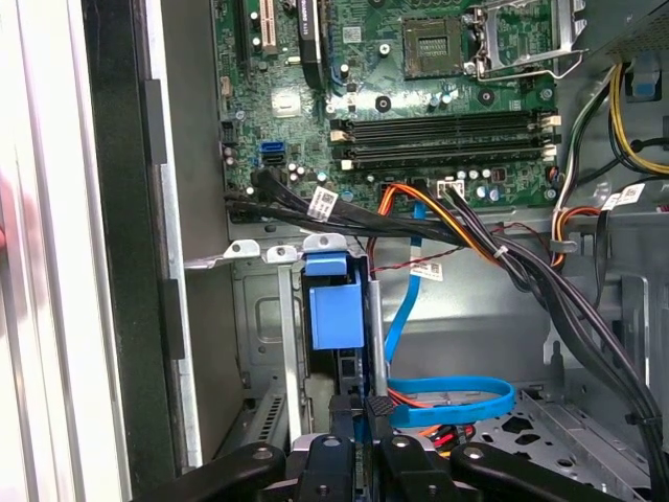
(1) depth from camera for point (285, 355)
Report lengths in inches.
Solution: Roughly 6.9 inches from the viewpoint.
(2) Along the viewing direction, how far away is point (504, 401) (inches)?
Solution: It's 6.9 inches away.
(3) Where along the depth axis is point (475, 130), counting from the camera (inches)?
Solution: Roughly 11.7 inches.
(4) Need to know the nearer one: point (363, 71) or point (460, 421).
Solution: Closer: point (460, 421)
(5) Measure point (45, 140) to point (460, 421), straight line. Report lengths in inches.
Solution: Best guess: 14.3 inches.
